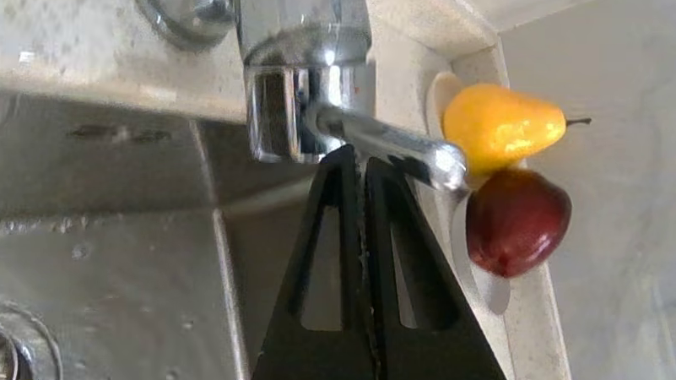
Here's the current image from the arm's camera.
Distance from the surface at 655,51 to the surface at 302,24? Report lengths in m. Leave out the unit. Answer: 0.401
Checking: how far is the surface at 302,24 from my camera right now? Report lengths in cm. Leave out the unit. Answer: 17.5
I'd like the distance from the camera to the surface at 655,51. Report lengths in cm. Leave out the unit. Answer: 46.4
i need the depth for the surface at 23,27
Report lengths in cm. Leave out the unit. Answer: 15.9
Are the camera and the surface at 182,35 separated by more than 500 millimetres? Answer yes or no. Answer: no
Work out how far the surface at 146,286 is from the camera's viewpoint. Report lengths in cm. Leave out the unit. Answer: 43.2
